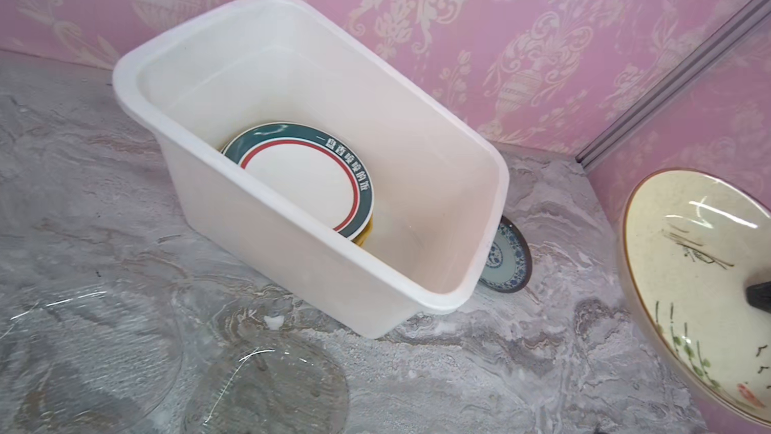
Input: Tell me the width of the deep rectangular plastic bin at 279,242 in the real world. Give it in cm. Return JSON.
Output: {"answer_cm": 33.1}
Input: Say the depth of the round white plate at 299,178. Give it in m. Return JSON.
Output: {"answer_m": 0.440}
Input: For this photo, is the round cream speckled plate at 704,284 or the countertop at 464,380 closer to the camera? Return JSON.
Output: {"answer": "round cream speckled plate"}
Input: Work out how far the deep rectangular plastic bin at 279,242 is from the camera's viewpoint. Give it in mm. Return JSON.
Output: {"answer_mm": 330}
